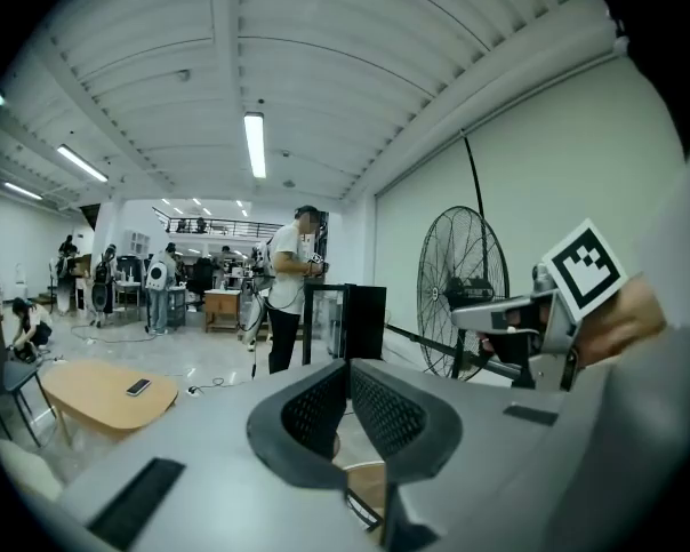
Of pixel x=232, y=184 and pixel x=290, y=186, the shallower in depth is pixel x=290, y=186.
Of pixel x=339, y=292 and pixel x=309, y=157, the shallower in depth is pixel x=339, y=292.
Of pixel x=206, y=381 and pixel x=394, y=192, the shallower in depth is pixel x=206, y=381.
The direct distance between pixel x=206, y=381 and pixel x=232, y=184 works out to 3.6 metres.
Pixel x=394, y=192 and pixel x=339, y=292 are 1.9 metres apart.
